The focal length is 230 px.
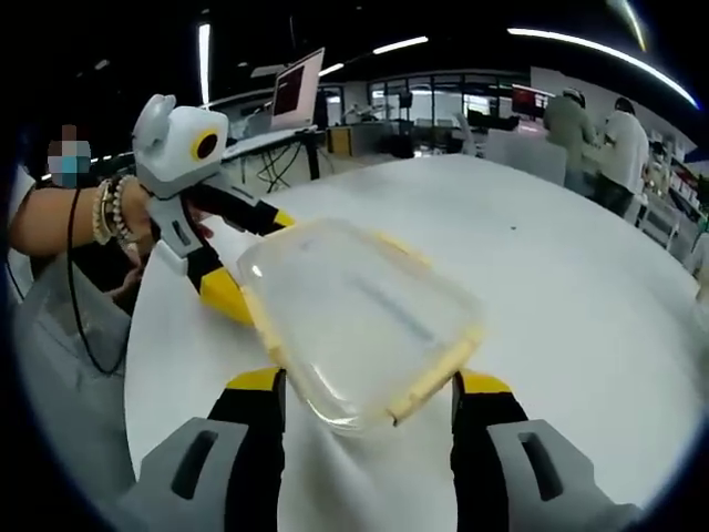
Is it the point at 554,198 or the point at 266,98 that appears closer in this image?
the point at 554,198

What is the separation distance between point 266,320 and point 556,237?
447mm

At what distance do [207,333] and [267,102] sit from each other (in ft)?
21.587

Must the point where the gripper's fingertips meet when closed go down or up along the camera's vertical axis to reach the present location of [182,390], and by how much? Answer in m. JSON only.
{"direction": "down", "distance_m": 0.054}

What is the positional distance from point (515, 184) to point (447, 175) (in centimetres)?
22.1

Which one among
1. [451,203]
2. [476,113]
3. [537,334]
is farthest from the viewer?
[476,113]

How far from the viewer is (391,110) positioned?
15.221 ft

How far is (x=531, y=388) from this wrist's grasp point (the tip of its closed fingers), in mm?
128

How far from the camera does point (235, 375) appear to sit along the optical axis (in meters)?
0.164

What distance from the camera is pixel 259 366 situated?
0.172 metres

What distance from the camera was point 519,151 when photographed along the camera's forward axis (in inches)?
35.85

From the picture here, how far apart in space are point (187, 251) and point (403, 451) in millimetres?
201

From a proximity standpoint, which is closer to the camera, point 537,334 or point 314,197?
point 537,334

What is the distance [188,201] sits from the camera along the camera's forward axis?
17.0 centimetres

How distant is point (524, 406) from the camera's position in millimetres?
123

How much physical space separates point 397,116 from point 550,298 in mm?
5766

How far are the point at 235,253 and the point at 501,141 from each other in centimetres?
130.3

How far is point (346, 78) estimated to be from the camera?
15.094 feet

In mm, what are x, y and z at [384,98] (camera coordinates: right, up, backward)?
(543, 4326, -4733)

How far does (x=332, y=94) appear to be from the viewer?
15.706ft

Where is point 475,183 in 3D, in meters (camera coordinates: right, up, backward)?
(0.296, 0.228, -0.539)

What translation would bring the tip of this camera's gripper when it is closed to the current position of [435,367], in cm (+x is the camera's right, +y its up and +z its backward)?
(2.0, 1.3, 3.4)

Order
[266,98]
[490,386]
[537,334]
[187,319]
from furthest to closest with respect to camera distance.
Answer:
[266,98], [187,319], [537,334], [490,386]

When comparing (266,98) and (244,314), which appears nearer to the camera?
(244,314)

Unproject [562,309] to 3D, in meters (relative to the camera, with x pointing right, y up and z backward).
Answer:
(0.220, -0.044, -0.188)

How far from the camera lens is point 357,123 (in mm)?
4658

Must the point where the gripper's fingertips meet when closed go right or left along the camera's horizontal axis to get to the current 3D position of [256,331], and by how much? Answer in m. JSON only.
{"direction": "left", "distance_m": 0.113}
